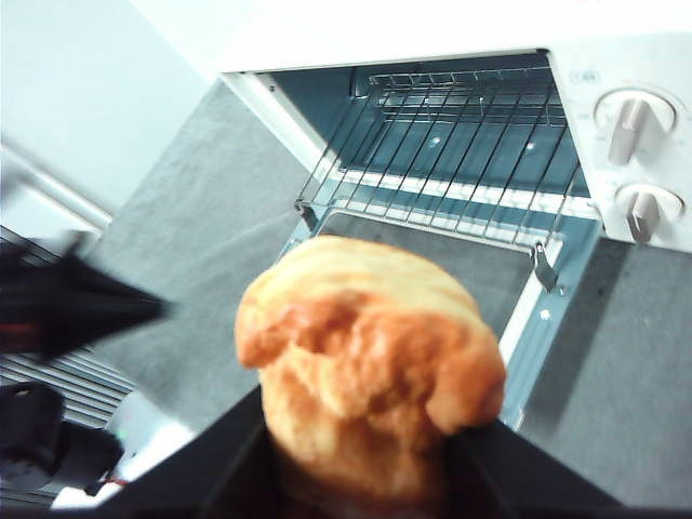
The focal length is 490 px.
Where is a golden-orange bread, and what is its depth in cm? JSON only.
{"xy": [373, 350], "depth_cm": 7.8}
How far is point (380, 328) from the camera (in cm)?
7.9
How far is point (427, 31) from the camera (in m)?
0.273
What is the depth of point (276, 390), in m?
0.084
